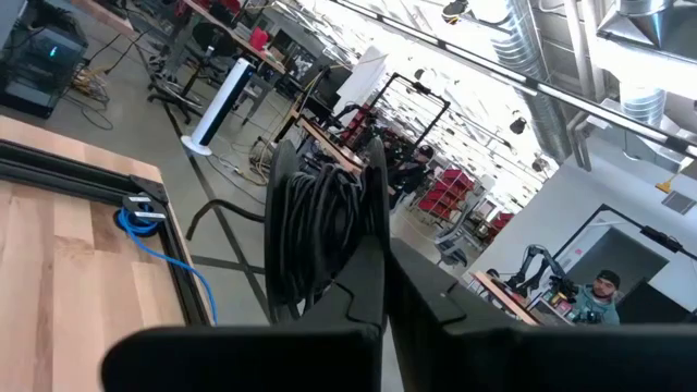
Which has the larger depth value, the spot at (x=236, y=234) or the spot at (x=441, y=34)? spot at (x=441, y=34)
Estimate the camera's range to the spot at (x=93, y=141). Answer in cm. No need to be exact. 222
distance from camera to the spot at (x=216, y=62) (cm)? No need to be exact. 348
